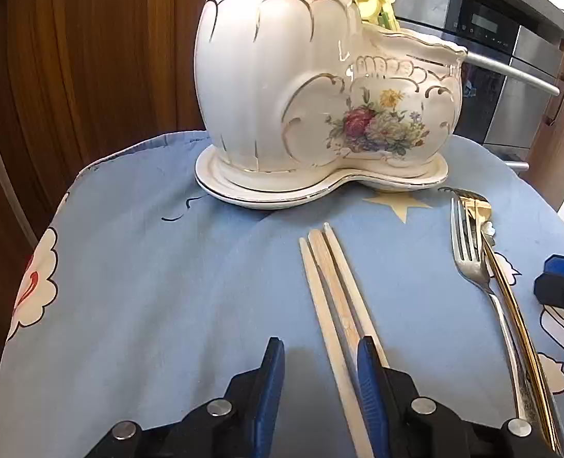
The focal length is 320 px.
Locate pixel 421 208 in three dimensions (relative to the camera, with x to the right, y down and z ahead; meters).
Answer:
(0.100, -0.017, 0.213)

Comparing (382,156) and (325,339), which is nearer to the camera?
(325,339)

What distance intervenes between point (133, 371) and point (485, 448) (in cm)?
13.0

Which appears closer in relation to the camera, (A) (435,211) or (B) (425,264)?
(B) (425,264)

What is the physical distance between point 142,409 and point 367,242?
147 mm

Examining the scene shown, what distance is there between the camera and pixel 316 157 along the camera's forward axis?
0.574 feet

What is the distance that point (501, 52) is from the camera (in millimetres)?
422

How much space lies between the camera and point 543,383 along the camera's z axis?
0.103m

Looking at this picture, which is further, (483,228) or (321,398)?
(483,228)

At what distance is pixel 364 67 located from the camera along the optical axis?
148 millimetres

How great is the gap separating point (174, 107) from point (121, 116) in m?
0.072

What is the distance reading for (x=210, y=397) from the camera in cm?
10.8

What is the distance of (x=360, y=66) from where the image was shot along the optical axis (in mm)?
146

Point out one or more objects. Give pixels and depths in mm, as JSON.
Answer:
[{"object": "blue cartoon cloth", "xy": [166, 268], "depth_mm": 156}, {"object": "white ceramic double-pot utensil holder", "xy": [322, 98], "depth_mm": 144}]

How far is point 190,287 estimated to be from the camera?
0.149m

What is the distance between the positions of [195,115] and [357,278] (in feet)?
1.098

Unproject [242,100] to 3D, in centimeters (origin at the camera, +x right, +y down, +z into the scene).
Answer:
(-2.0, -6.2, 14.3)

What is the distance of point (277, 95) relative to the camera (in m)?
0.139
